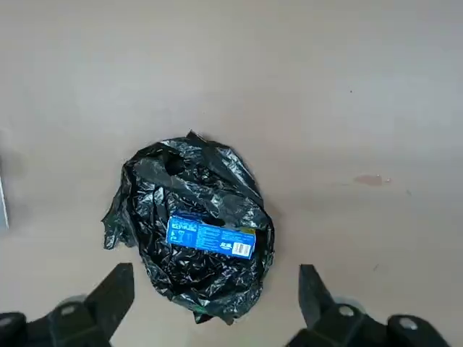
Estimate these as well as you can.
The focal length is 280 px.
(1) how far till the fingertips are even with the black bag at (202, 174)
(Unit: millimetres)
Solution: Depth-wise, along the approach, the black bag at (202, 174) lies in front of the fingers by 364 millimetres.
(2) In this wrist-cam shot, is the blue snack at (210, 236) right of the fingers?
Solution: nope
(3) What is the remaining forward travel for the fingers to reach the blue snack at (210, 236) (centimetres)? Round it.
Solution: The approach depth from the fingertips to the blue snack at (210, 236) is about 39 centimetres.
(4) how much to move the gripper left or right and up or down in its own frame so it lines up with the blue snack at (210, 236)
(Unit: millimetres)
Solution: The in-plane displacement from the gripper axis to the blue snack at (210, 236) amounts to 42 millimetres left and 119 millimetres down.
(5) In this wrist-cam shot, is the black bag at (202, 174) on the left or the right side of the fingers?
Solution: To bring the tool in line with the black bag at (202, 174), nudge it left.
